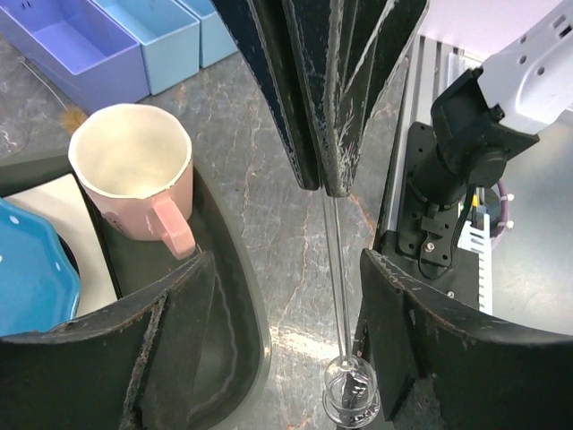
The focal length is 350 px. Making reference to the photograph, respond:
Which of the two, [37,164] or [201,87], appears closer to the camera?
[37,164]

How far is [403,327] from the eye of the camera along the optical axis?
93mm

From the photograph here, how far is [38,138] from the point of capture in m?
0.363

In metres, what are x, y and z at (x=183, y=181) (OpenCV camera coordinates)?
(-0.079, -0.026, 0.258)

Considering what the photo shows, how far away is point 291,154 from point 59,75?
34.7cm

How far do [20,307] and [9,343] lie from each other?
25.7 centimetres

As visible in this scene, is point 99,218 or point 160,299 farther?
point 99,218

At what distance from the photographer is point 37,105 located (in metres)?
0.381

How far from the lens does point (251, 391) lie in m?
0.240

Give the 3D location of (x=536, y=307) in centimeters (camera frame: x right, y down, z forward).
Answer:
(27.3, 10.1, 38.6)

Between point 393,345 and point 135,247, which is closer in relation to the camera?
point 393,345

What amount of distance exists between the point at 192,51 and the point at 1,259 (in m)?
0.292

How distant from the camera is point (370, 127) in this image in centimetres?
46.3

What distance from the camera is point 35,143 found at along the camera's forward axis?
36.0 cm

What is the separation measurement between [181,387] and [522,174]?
20.70 inches

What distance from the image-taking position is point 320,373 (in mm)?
314

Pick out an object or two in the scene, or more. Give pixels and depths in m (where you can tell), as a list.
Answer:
- pink mug (134, 175): 0.326 m
- tube (334, 269)

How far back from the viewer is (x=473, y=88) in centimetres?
31.1
